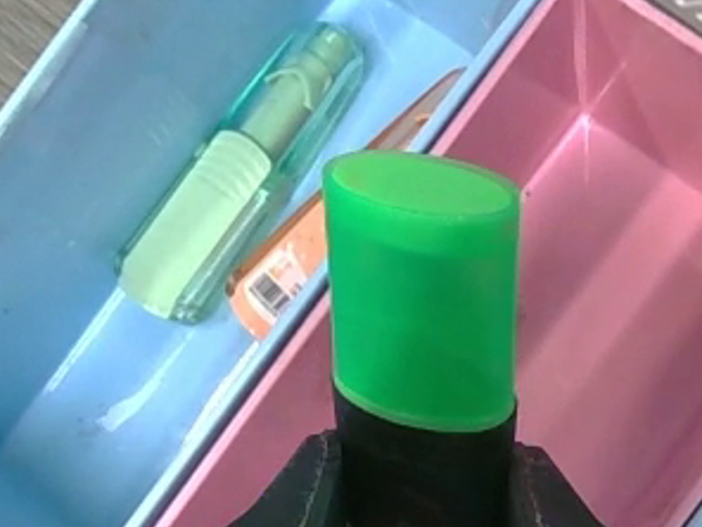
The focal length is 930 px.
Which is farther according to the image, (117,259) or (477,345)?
(117,259)

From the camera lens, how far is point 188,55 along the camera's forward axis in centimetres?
22.1

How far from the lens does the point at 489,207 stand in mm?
108

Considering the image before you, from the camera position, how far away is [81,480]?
24.5 centimetres

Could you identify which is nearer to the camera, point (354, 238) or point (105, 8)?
point (354, 238)

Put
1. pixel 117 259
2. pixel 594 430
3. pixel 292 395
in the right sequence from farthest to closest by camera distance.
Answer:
pixel 117 259 > pixel 594 430 > pixel 292 395

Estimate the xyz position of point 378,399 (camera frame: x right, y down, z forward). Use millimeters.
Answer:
(4, 18, 120)

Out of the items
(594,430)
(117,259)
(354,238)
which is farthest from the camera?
(117,259)

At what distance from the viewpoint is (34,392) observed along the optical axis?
25.0 cm

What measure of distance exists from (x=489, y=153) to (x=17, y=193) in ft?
0.322

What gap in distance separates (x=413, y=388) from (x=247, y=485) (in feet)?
0.273

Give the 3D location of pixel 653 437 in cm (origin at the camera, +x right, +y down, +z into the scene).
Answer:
(7.2, 4.1, 21.3)

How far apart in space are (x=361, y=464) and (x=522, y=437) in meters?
0.103

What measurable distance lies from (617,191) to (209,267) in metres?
0.102

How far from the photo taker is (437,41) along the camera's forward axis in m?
0.244

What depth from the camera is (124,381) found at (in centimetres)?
24.7

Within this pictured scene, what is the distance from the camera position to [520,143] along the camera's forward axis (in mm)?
209

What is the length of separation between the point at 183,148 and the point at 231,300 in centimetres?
4.1

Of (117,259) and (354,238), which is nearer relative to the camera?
(354,238)

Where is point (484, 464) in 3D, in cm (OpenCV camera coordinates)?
(1.9, 2.8, 12.6)

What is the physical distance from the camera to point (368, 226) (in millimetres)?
109

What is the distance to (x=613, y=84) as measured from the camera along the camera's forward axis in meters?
0.201

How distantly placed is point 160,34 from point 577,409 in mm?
127
